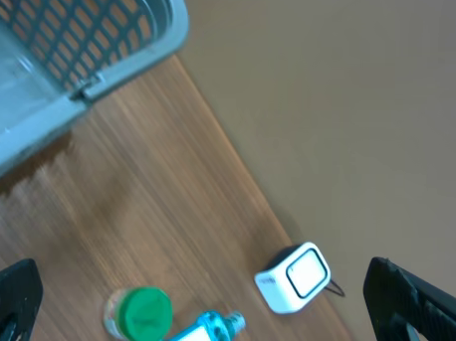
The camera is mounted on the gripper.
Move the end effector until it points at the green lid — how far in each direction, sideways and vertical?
Left by 2.9in and down by 10.7in.

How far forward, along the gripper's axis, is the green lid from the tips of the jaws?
8.2in.

